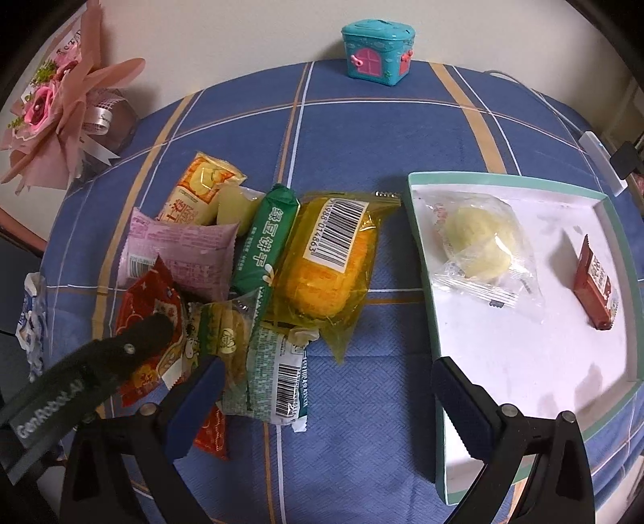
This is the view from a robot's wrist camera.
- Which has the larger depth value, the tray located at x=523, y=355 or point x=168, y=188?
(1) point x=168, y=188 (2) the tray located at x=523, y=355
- 1
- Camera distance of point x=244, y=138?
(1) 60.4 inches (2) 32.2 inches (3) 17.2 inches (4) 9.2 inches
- 4
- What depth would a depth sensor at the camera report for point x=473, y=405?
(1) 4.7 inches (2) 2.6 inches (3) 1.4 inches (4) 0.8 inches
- 2
